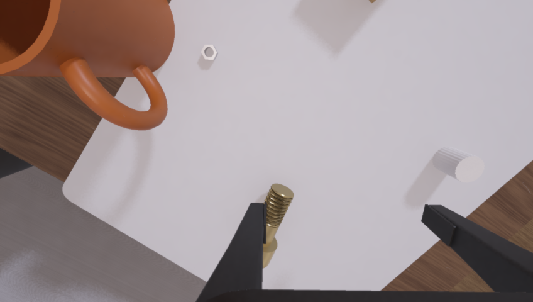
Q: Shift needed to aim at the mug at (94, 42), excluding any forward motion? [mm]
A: Slide 110 mm left and 78 mm up.
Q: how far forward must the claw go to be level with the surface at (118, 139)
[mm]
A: Something like 76 mm.
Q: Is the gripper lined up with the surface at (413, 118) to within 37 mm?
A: No
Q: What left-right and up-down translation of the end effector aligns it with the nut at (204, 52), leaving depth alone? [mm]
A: 83 mm left and 81 mm up in the gripper's frame.
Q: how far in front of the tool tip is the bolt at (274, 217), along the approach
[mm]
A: Around 53 mm to go.
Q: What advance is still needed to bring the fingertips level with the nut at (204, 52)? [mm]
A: The nut at (204, 52) is 73 mm ahead.
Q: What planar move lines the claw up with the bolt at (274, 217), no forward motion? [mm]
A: Jog 33 mm left and 37 mm down.
